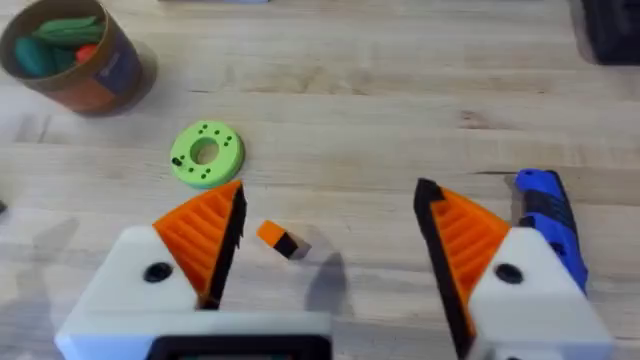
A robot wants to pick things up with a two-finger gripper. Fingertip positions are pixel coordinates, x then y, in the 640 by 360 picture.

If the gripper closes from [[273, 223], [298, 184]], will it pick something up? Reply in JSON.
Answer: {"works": false, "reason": "finger_hits_object"}

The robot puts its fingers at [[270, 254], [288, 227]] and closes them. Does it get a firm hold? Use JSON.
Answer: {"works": true}

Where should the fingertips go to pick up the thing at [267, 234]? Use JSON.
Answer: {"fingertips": [[265, 257], [290, 223]]}

